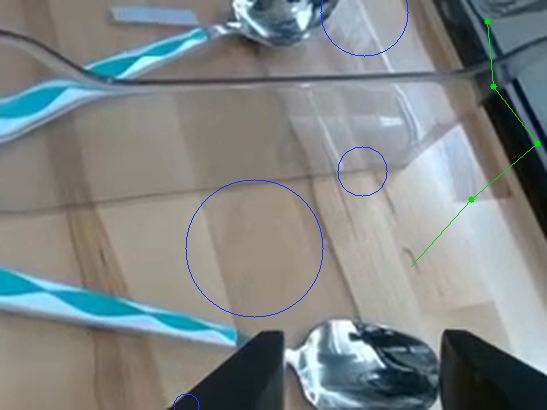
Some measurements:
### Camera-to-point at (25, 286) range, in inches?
8.9

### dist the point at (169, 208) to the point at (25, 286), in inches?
2.7

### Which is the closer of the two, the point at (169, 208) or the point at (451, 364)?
point at (451, 364)

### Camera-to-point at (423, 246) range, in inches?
12.3

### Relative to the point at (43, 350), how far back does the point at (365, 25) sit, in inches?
5.8

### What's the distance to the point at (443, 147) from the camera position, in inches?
13.8

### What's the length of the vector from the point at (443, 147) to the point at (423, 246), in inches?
2.6

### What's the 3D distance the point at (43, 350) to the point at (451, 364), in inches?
6.8

